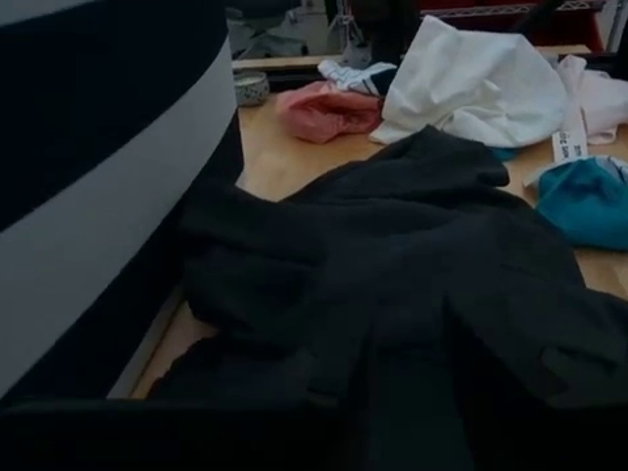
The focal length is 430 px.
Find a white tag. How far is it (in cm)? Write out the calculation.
Pixel: (568, 139)
Opposite edges: (552, 147), (586, 143)
Apparent size = √((586 - 552)² + (147 - 143)²) = 34 px
Real size ≈ 3.8 cm
Distance = focal length · real size / apparent size = 430 · 3.8 / 34 = 48.1 cm
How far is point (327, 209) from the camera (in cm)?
24.3
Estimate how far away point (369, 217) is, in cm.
24.0
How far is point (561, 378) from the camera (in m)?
0.064
